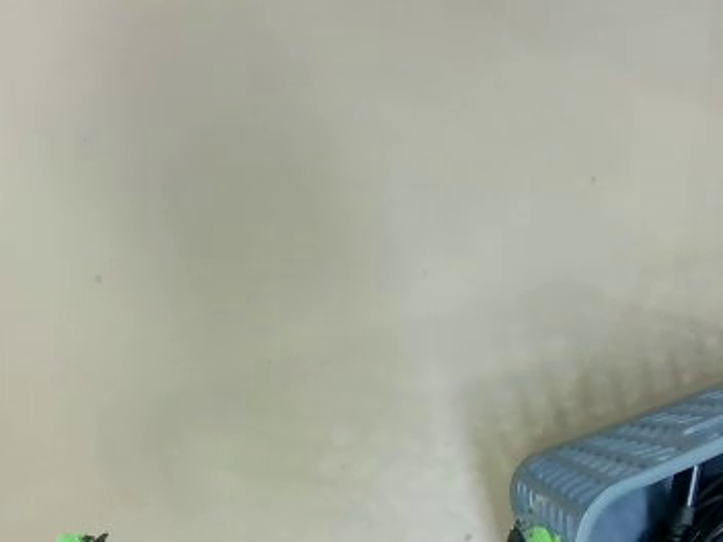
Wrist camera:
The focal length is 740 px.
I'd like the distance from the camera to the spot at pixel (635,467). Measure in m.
0.245 meters

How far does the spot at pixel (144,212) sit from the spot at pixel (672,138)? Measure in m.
0.275 meters

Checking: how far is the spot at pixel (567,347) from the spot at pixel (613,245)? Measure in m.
0.057 meters

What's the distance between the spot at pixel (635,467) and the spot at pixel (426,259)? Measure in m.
0.149 meters

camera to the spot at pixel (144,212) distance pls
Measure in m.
0.350 meters

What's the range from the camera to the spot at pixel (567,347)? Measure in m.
0.356 meters

